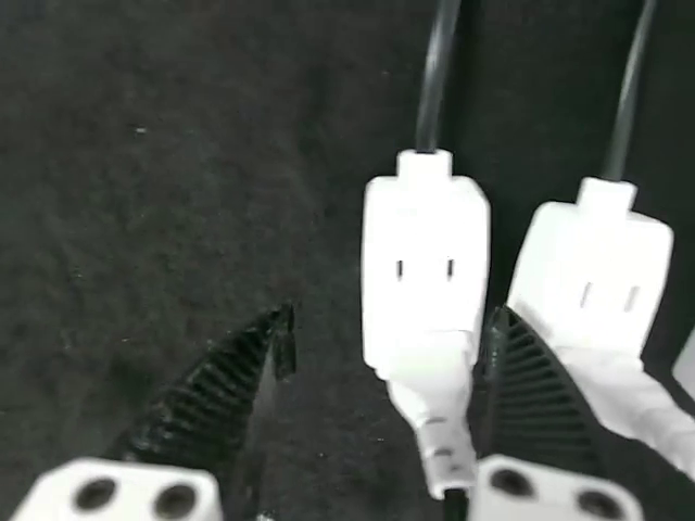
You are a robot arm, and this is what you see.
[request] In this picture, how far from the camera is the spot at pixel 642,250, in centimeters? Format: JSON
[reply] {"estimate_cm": 11.6}
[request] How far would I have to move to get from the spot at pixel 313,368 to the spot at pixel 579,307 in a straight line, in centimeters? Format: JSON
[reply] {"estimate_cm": 7.7}
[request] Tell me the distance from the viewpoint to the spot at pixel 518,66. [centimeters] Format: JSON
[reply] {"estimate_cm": 11.4}
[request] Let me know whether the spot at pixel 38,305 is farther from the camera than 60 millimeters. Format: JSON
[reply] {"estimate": true}
